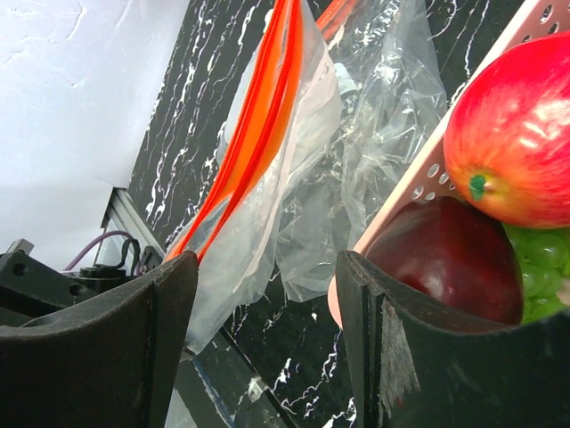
Comparing how far the point at x=469, y=52 and the point at x=498, y=173 are from the camera, the farther is the point at x=469, y=52.
A string stretched from the point at x=469, y=52 to the point at x=498, y=173 would measure 0.17 m.
The camera is separated from the point at x=329, y=340 by 0.31 m.
Out of the point at x=140, y=381 and the point at x=451, y=152, closest to the camera is the point at x=140, y=381.
Taking depth into account, the point at x=329, y=340 and the point at x=385, y=142 are 0.18 m apart.
Judging by eye, the point at x=305, y=201 is 0.35 m from the camera.
